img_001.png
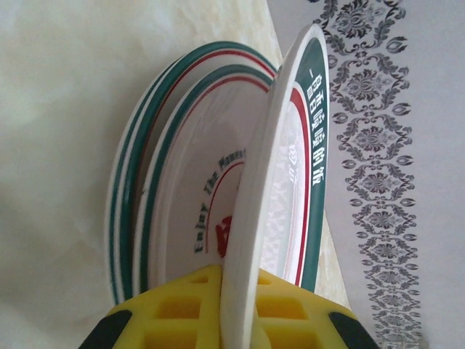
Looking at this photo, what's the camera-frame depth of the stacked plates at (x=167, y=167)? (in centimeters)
10.3
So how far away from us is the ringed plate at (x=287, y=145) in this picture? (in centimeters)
16.3
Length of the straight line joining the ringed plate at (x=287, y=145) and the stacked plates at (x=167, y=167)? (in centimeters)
8.3
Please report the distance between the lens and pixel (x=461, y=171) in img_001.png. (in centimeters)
28.1
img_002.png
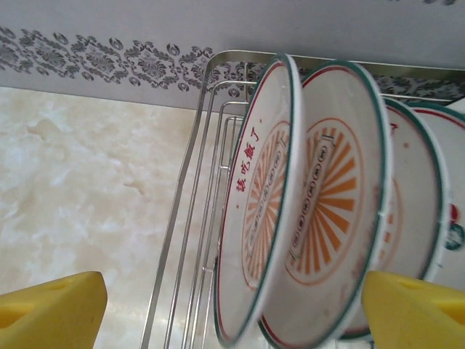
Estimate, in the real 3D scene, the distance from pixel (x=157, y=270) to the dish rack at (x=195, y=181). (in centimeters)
10.5
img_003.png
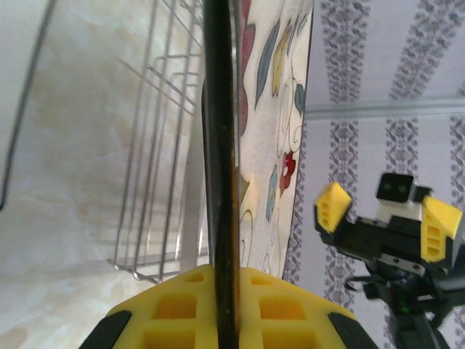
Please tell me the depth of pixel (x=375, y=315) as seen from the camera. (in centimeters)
66.4
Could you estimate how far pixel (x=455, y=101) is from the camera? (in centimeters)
64.8
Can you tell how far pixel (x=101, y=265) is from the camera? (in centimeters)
26.5
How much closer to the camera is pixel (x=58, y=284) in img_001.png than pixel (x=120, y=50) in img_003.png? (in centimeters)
17.4
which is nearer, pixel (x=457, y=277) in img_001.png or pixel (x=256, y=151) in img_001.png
pixel (x=256, y=151) in img_001.png
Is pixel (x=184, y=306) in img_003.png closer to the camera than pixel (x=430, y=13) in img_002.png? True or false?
true
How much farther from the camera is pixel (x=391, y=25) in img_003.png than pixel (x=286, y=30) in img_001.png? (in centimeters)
19.0
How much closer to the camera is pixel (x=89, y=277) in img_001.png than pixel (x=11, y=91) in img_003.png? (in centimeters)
7.4
